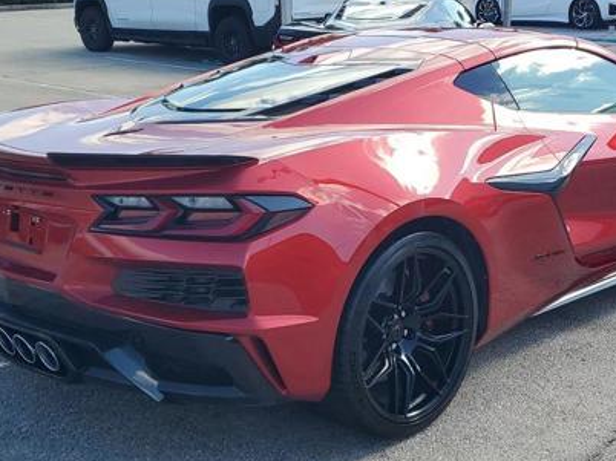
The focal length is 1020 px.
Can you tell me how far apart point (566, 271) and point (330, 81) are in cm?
126

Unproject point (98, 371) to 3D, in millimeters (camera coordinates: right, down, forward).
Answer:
(-665, 449, 3296)

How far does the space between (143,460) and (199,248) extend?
3.06 feet

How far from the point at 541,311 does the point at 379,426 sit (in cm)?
107

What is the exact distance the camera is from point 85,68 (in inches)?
642

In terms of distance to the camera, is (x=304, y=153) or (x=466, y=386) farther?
(x=466, y=386)

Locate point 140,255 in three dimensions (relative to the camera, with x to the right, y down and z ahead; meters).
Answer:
(-0.51, 0.07, 3.12)

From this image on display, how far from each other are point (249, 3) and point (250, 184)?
1306 centimetres

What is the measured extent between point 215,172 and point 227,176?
1.5 inches

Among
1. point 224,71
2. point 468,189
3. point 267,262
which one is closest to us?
point 267,262

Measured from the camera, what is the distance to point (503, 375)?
420cm

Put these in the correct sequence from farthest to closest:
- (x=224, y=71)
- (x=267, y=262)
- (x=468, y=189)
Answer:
(x=224, y=71), (x=468, y=189), (x=267, y=262)

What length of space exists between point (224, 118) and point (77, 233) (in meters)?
0.86

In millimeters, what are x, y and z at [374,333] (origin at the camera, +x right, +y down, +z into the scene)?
(228, 350, 3490)

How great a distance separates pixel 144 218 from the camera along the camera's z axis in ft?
10.4

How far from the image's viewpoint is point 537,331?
15.4 ft

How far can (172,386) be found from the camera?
3.19 m

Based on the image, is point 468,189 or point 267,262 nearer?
point 267,262

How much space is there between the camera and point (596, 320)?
4.79 metres

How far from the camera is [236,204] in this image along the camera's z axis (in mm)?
3115

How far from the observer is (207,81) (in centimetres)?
468

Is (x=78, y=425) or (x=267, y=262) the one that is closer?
(x=267, y=262)

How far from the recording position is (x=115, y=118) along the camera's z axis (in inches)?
165
